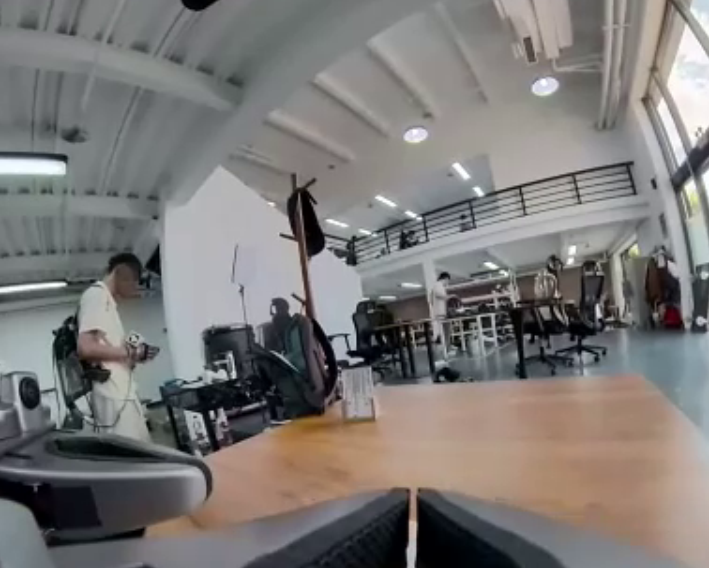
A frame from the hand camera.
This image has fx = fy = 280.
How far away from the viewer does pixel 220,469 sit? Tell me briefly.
Pixel 220,469 appears at a camera distance of 50.5 cm.
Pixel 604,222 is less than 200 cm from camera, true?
no
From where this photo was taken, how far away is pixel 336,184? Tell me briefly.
Pixel 336,184 lies at roughly 697.0 cm from the camera.
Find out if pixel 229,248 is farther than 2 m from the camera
yes
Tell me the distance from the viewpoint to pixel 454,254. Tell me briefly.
Measured from the camera, pixel 454,254 is 595.0 cm away.
